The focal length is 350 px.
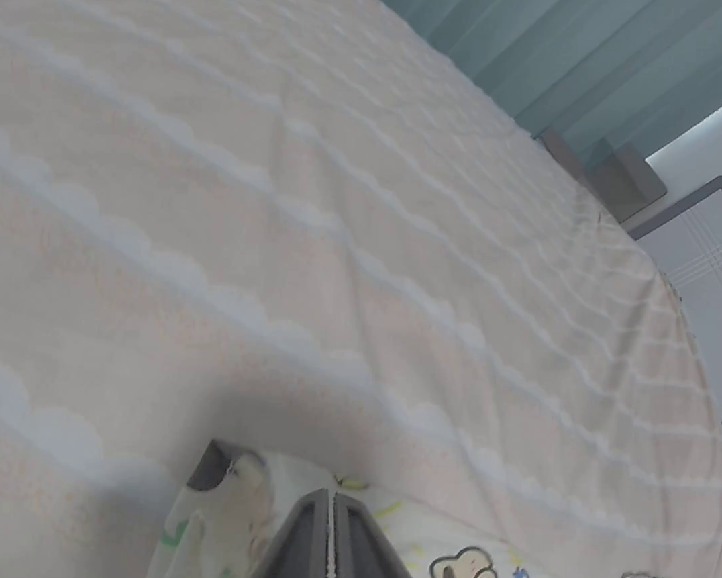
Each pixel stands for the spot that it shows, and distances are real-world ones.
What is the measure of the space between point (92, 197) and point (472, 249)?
0.276 metres

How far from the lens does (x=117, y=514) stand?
0.079 meters

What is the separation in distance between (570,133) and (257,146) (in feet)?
4.799

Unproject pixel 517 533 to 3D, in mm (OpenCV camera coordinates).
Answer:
(99, 145, 172)

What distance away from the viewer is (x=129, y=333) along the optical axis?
0.359ft

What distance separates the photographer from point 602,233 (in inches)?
26.08

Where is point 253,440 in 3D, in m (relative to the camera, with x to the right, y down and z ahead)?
(-0.039, 0.056, 0.117)

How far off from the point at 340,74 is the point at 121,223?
30.0 centimetres

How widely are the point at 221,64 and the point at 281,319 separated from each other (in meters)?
0.208

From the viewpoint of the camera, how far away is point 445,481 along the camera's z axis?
0.519 feet

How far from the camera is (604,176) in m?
1.185

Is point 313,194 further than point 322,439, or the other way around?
point 313,194

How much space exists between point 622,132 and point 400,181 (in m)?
1.468

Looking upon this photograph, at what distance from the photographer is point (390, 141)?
1.023ft

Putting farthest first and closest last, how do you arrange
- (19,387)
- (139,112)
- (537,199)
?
(537,199) → (139,112) → (19,387)

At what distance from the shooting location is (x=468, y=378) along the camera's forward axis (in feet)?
0.689

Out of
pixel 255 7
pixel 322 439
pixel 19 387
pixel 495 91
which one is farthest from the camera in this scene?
pixel 495 91

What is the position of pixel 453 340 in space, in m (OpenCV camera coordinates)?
(0.060, 0.033, 0.219)

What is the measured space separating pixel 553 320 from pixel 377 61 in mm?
398

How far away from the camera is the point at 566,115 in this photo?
3.811 ft

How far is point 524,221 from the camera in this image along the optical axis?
1.456 feet

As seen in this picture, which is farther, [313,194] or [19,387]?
[313,194]

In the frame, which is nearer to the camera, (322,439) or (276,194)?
(322,439)
